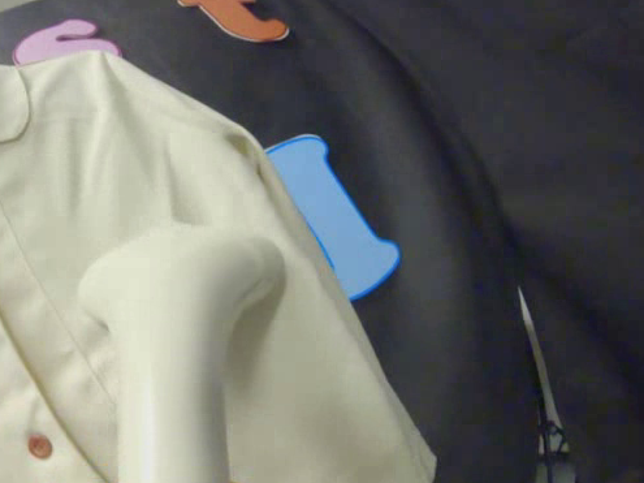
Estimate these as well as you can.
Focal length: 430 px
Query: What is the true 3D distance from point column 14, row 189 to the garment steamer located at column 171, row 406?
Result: About 20 cm, straight-line.
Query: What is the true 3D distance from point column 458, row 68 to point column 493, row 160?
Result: About 23 cm, straight-line.
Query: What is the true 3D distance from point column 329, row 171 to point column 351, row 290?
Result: About 23 cm, straight-line.
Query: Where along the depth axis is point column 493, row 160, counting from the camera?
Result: It's 81 cm away.
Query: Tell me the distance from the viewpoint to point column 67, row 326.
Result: 19 cm or so.
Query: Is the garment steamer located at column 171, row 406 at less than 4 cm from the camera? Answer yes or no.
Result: No.
